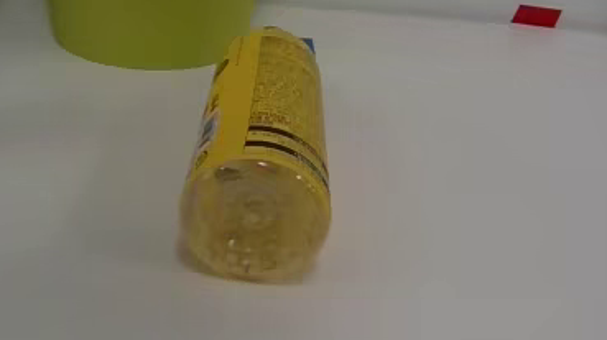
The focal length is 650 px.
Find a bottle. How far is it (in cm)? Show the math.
Pixel: (257, 181)
Edge pixels: (194, 154), (324, 154)
Span in pixels = 324 − 194 = 130 px
Actual span ≈ 5.6 cm
Depth = focal length × actual span / span in pixels = 650 × 5.6 / 130 = 28.0 cm
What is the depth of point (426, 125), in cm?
42.7
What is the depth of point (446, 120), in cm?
43.7
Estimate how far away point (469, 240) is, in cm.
32.5
